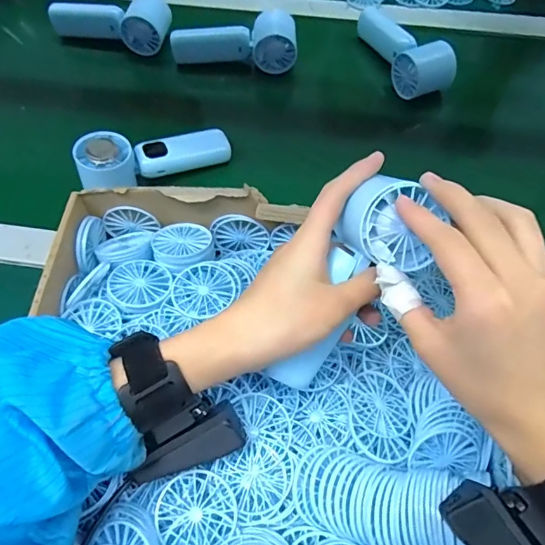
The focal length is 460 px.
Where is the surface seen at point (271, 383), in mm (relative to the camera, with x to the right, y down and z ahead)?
(-1, 82, 344)

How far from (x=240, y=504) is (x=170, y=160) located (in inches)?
13.15

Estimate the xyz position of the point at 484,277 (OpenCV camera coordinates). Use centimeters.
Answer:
(10.3, 0.3, 22.6)

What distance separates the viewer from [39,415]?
0.221 metres

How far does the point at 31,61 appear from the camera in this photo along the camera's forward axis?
78.2 centimetres

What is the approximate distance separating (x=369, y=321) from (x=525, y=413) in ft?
0.368

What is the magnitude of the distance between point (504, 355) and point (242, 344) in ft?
0.440

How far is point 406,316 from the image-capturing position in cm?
25.9

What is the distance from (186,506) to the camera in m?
0.294

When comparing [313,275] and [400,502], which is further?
[400,502]

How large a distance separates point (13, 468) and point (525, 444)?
251 millimetres

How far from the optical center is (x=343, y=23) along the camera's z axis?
2.020 feet

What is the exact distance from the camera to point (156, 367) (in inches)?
9.91

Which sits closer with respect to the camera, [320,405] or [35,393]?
[35,393]

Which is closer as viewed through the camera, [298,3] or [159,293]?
[159,293]

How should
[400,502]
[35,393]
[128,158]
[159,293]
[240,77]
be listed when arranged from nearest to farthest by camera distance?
[35,393]
[400,502]
[159,293]
[128,158]
[240,77]

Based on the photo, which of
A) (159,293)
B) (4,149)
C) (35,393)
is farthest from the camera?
(4,149)

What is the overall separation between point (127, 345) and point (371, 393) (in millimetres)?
184

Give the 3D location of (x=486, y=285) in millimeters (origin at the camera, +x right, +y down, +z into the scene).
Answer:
(103, 6, 224)

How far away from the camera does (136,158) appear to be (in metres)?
0.473

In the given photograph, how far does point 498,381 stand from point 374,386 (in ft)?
0.428

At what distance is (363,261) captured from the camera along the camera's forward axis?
0.299 meters

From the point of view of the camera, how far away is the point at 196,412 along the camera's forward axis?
0.919ft
